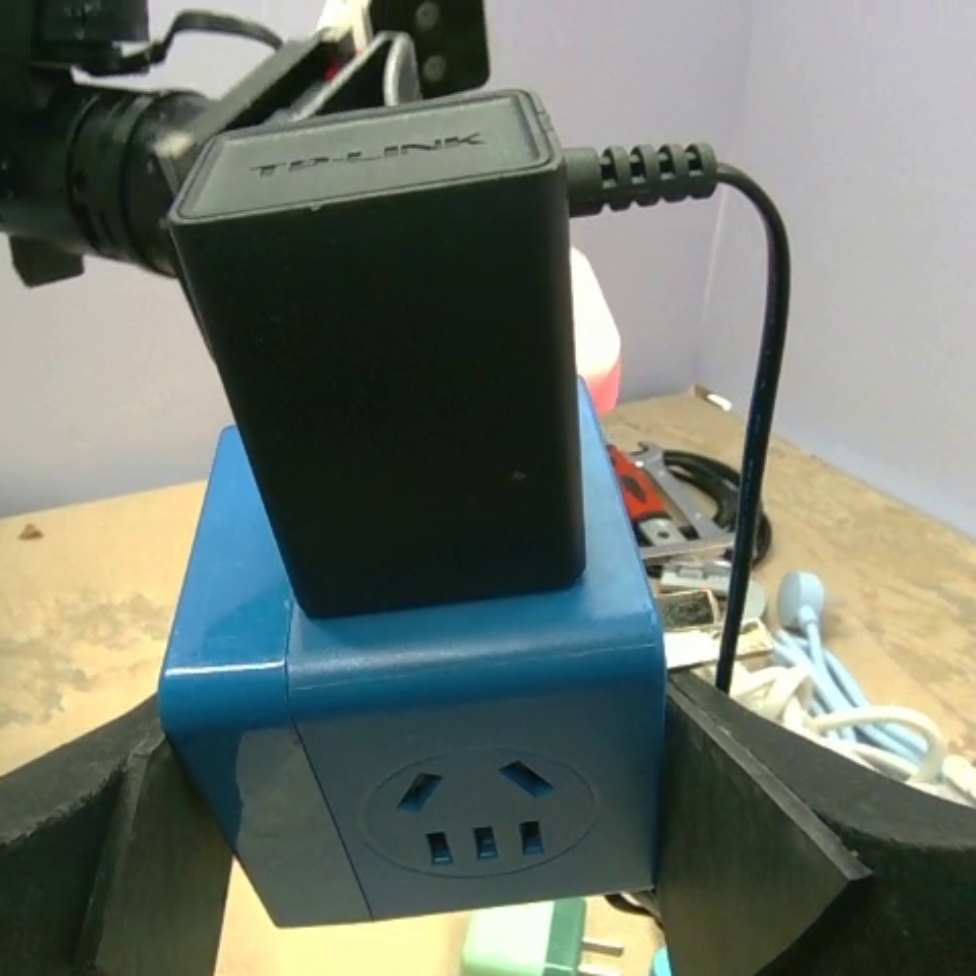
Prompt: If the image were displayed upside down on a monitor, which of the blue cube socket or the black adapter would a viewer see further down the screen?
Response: The black adapter.

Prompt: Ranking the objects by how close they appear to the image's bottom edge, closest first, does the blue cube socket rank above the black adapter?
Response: Yes.

